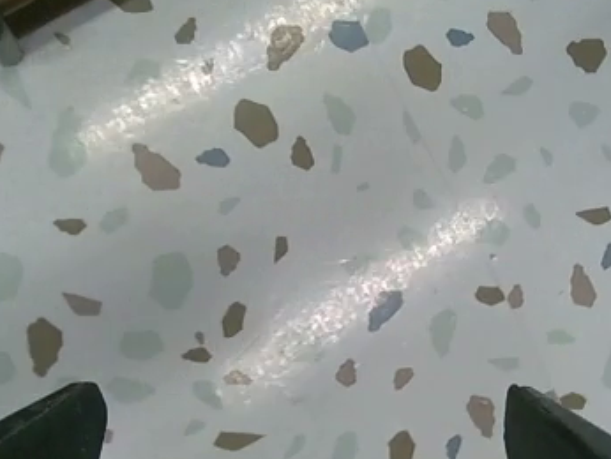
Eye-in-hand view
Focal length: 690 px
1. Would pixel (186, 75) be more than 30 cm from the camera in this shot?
No.
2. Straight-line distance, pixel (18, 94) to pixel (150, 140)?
It's about 4.6 cm.
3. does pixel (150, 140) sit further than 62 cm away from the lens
No.
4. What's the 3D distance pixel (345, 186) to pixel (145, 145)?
roughly 7.6 cm
